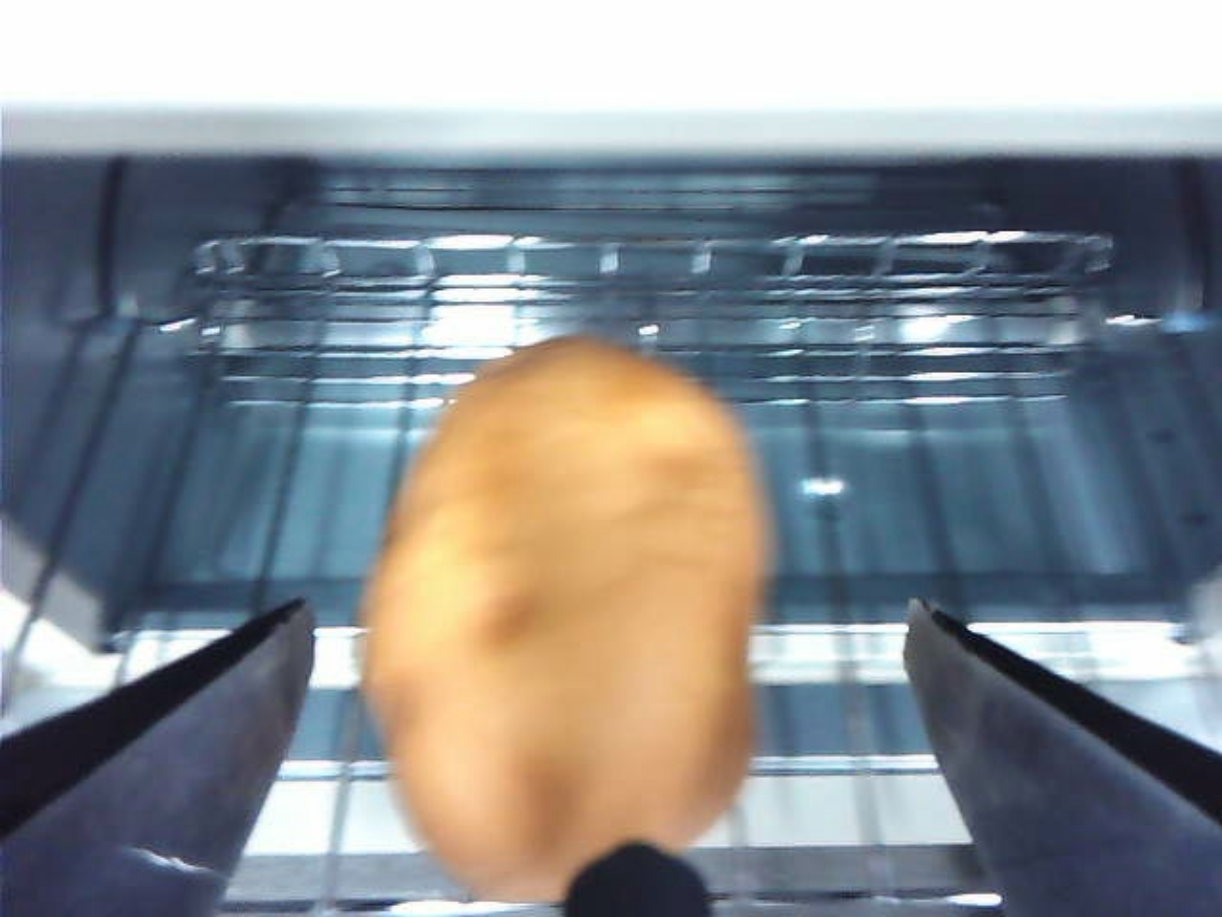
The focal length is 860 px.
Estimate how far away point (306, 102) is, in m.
0.080
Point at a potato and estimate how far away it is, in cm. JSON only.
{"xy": [575, 612], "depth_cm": 13.6}
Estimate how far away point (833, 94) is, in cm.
8.1
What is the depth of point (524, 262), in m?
0.259
